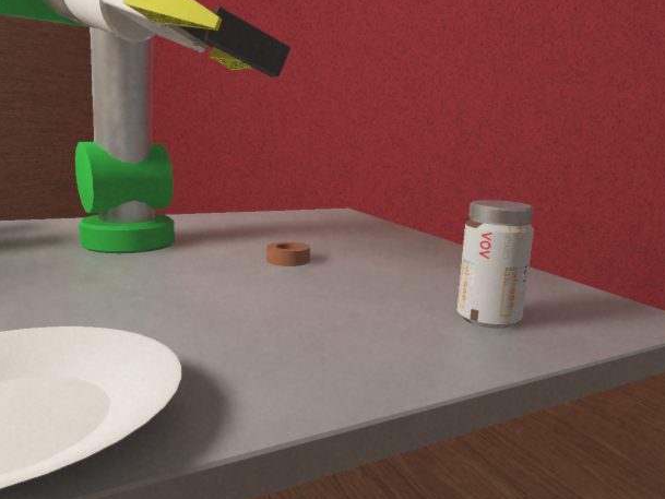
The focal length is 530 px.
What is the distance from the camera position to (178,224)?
2.939 feet

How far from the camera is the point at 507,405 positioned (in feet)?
1.178

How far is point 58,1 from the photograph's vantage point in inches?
19.39

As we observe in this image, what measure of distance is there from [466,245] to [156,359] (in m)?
0.273

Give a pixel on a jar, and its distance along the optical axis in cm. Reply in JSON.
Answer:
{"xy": [495, 263], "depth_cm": 44.5}

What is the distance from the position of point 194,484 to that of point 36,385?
0.457 feet

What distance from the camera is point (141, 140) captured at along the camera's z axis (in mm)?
684

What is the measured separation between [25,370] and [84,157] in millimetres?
393

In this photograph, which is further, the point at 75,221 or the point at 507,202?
the point at 75,221

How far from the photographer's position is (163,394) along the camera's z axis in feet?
0.969

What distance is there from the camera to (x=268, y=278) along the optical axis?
596 mm

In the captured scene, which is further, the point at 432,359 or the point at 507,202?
the point at 507,202

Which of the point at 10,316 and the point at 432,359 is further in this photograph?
the point at 10,316

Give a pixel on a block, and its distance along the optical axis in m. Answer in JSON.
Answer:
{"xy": [248, 44], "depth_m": 0.401}

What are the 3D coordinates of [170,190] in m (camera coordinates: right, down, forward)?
(-0.214, -0.078, 0.719)

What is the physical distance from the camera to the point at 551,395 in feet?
1.245

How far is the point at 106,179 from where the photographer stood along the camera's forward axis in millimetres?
667

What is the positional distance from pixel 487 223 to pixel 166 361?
278 millimetres

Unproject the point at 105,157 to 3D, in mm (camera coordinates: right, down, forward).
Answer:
(-278, -112, 672)
